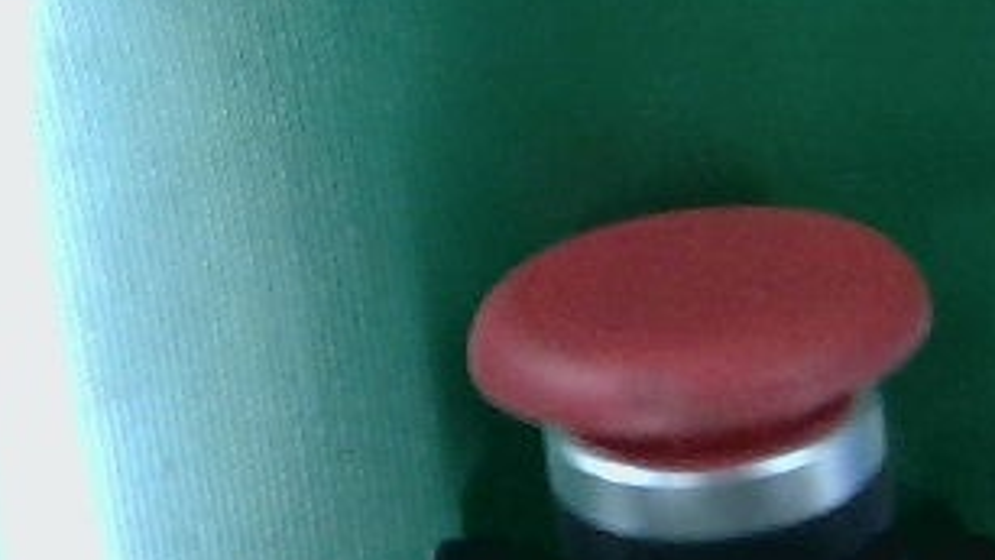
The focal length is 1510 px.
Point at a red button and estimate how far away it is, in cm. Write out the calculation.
Pixel: (701, 335)
Edge pixels: (470, 351), (929, 324)
Size in the image = √((929 - 470)² + (351 - 324)²) = 460 px
True size ≈ 4.1 cm
Depth = focal length · true size / size in the image = 1510 · 4.1 / 460 = 13.5 cm
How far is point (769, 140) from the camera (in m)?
0.148
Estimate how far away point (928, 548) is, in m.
0.149
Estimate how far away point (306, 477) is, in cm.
15.5
